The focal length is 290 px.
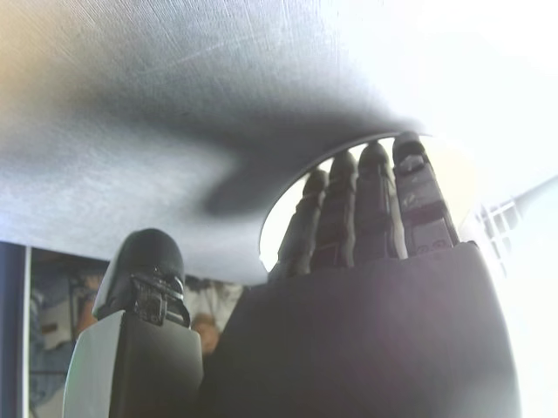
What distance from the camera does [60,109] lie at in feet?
0.374

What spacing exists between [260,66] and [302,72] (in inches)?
0.79

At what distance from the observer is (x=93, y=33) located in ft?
0.291

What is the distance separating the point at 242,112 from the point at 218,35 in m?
0.044

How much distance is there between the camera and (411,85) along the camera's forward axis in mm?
151

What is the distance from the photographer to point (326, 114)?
0.524 ft

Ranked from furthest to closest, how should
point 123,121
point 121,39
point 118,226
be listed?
point 118,226 → point 123,121 → point 121,39

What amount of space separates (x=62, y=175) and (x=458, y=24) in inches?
8.33

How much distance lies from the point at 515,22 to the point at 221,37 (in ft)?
0.423

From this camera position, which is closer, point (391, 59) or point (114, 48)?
point (114, 48)

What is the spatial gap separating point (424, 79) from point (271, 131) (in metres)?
0.085

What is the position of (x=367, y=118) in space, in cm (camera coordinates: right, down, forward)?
(4.2, -6.2, 17.3)

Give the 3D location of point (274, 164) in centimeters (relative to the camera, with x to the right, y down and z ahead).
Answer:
(-1.7, -4.1, 20.0)

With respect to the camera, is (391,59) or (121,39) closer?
(121,39)

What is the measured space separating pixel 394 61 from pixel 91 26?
11.8 cm

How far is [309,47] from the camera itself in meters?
0.114

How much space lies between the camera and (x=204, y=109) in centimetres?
13.4

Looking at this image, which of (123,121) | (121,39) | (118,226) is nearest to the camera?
(121,39)

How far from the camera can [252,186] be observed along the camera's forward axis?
229 mm

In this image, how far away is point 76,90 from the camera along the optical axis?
10.7 centimetres

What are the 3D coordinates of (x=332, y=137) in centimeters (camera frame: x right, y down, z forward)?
(2.2, -5.5, 18.4)

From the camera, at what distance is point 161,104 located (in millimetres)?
125
